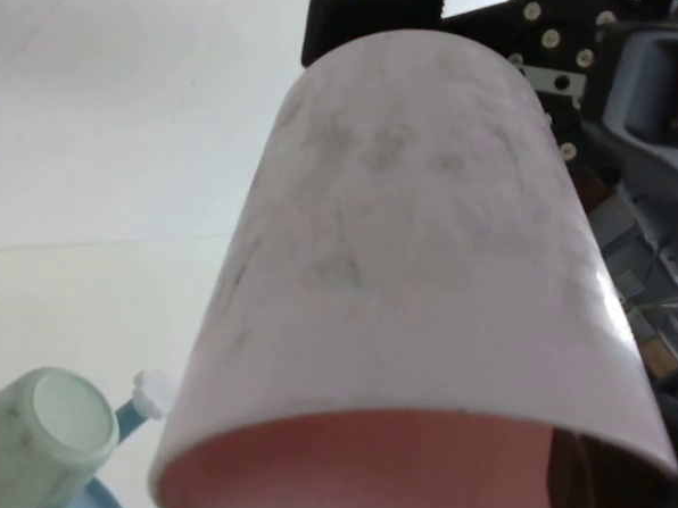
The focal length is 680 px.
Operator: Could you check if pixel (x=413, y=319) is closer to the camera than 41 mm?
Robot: no
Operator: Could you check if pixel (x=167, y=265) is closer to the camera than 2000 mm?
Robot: yes
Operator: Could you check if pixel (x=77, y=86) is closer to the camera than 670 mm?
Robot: yes
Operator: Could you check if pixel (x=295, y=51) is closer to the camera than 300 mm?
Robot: no
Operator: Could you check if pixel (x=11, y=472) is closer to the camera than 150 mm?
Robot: no
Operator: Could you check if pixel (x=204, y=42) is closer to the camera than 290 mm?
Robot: no
